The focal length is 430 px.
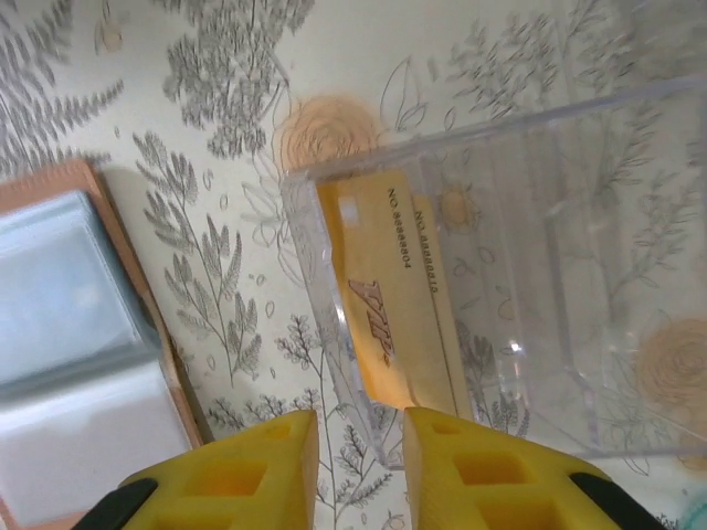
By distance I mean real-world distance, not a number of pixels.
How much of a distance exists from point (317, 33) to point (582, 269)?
13.8 cm

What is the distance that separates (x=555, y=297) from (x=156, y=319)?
0.168 metres

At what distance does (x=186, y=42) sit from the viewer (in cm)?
16.0

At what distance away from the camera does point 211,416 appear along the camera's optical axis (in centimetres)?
19.6

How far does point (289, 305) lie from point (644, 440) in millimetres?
168

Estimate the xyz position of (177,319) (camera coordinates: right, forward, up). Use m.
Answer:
(-0.077, 0.185, -0.024)

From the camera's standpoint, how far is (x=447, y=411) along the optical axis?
142 millimetres

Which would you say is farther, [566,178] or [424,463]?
[566,178]

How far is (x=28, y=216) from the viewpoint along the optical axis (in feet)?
0.550

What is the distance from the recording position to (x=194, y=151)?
6.64 inches

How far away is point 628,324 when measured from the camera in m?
0.178

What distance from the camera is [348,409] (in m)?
0.192

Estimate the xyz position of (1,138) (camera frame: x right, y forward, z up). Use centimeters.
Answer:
(-14.2, 17.0, 5.0)

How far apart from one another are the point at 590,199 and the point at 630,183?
16mm

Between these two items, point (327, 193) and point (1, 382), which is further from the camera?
point (1, 382)

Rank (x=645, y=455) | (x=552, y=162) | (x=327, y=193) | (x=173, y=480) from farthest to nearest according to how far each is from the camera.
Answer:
(x=645, y=455) → (x=552, y=162) → (x=327, y=193) → (x=173, y=480)

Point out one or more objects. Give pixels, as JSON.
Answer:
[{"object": "clear plastic box", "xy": [574, 276]}]

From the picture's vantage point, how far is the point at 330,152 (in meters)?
0.167
